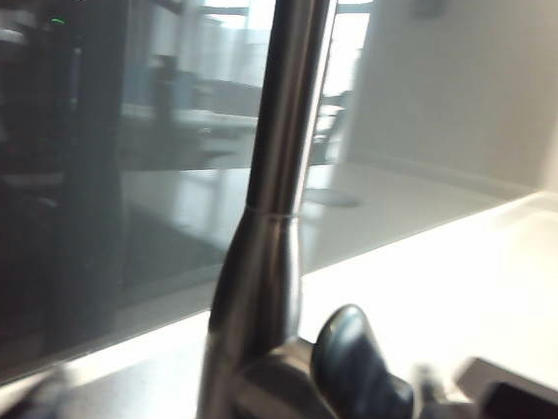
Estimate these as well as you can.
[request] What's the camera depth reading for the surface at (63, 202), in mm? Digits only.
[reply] 202
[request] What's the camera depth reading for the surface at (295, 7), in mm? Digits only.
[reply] 162
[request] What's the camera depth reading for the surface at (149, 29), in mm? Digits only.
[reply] 210
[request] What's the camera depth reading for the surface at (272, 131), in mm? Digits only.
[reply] 175
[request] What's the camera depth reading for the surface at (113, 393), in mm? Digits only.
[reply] 226
